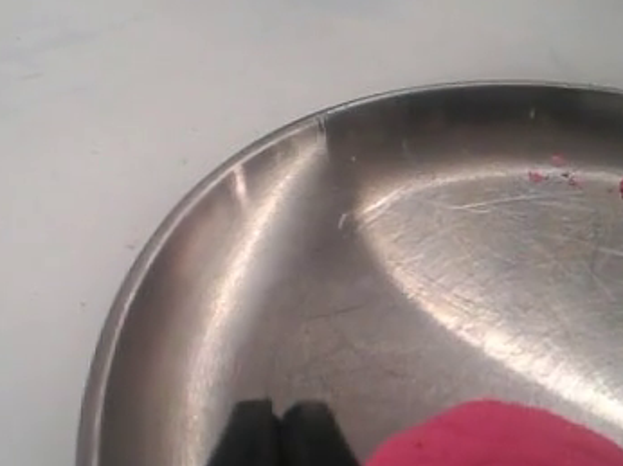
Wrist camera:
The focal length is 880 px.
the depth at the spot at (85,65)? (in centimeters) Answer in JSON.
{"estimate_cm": 28.2}

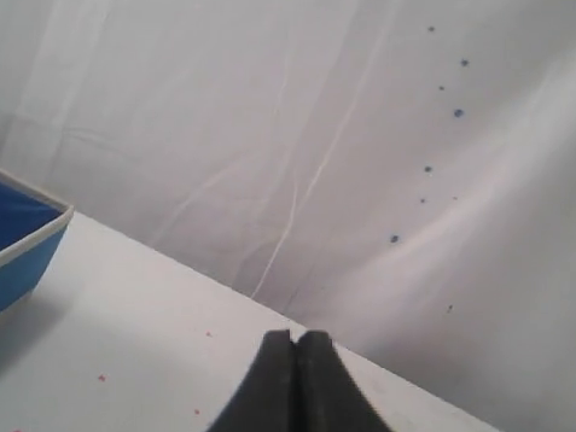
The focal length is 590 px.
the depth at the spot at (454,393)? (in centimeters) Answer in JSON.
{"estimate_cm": 80.5}

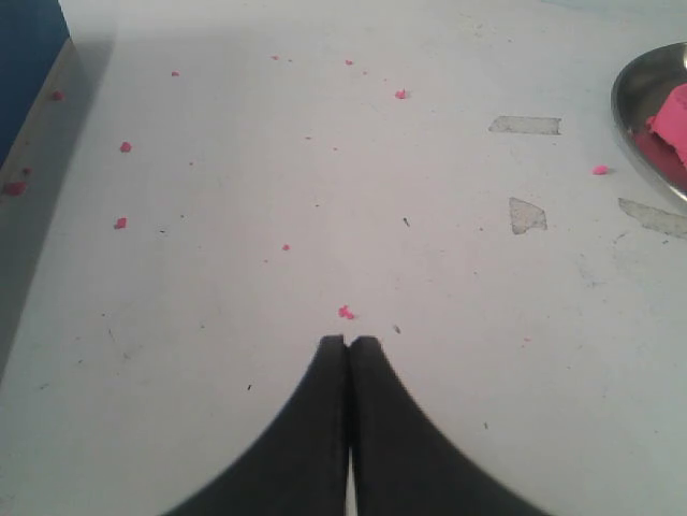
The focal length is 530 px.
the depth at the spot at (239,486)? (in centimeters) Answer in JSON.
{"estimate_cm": 6.5}

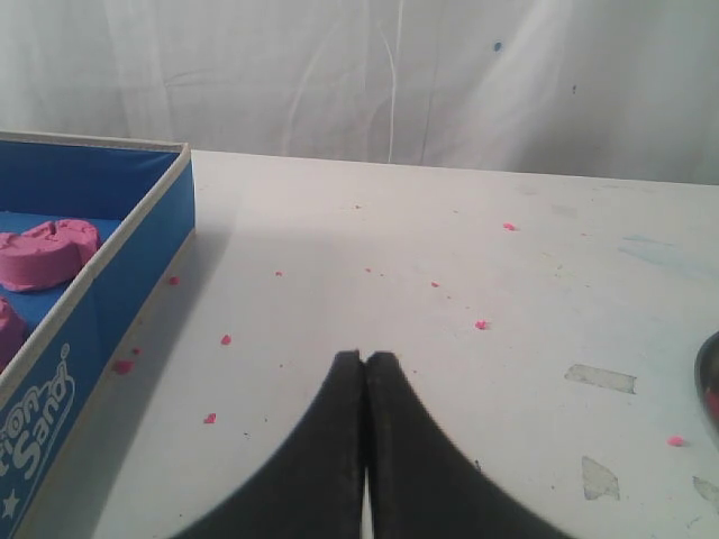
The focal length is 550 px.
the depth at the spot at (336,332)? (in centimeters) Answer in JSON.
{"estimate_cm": 41.4}

